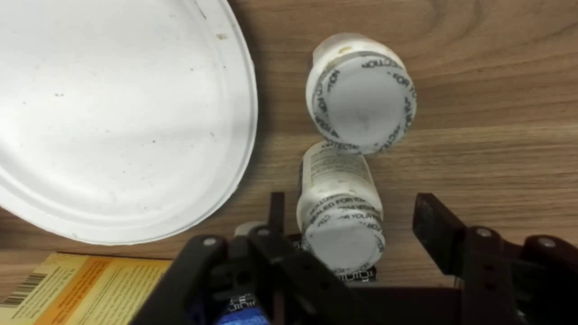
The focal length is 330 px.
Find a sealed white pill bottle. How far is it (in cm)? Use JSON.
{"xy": [341, 209], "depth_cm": 15.0}
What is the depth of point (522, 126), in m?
0.215
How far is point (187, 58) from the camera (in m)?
0.205
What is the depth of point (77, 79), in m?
0.215
